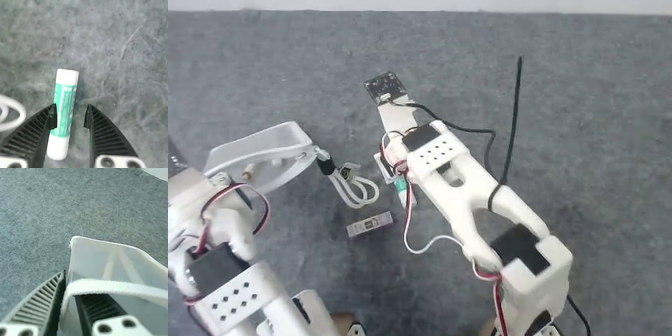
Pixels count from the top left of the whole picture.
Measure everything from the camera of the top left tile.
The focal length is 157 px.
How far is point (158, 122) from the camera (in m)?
0.153
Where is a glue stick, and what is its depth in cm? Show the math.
Position in the image: (64, 117)
Endpoints: (55, 159), (68, 69)
Apparent span = sqrt((68 - 55)**2 + (159 - 69)**2) = 91 px
Real span ~ 8.3 cm
Depth = focal length * real span / apparent span = 157 * 8.3 / 91 = 14.3 cm
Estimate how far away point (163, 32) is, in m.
0.148
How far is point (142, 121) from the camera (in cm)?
15.4
